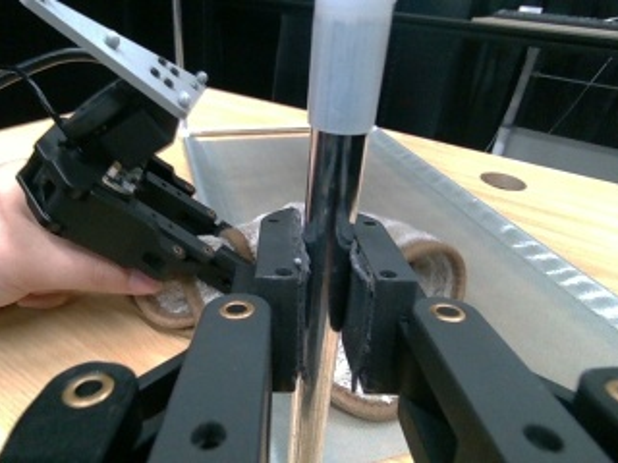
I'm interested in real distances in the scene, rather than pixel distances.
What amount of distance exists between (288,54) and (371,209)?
4.173 feet

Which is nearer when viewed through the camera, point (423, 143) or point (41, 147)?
point (41, 147)

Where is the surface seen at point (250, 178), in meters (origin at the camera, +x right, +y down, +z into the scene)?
(-0.063, -0.056, 0.441)

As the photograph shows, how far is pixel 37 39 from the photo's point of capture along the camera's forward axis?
1.068 m

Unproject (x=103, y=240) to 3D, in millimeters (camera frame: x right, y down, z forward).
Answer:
(-98, 4, 193)

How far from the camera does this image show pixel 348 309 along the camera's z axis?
3.58 inches

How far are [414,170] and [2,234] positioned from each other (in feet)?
1.351

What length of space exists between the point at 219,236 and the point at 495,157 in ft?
1.451

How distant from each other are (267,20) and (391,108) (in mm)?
713

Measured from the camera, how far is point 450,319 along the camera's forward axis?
0.235 ft

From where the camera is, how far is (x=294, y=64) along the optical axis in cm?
154.5

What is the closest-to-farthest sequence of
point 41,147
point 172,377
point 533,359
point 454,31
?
point 172,377, point 41,147, point 533,359, point 454,31

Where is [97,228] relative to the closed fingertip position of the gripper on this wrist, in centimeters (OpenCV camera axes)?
(-10.0, -0.8, 7.7)

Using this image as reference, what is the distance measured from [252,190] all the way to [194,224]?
176 millimetres

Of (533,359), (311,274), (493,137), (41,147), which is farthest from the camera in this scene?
(493,137)

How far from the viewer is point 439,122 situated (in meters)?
1.658

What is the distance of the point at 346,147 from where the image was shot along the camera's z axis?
83mm

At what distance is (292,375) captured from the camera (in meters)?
0.083

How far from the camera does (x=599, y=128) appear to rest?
1.628 m

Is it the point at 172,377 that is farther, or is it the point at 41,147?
the point at 41,147

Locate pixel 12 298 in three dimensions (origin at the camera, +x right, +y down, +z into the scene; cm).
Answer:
(-15.0, 3.4, 20.2)

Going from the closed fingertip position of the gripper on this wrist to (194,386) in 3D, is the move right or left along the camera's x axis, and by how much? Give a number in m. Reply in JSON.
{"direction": "left", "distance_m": 0.017}

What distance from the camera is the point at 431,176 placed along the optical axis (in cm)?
48.3

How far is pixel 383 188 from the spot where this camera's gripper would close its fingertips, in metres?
0.346

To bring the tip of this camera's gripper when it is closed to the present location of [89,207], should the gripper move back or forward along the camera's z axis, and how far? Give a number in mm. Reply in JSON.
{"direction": "forward", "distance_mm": 70}

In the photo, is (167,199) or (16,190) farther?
(167,199)

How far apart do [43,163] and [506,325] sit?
282 mm
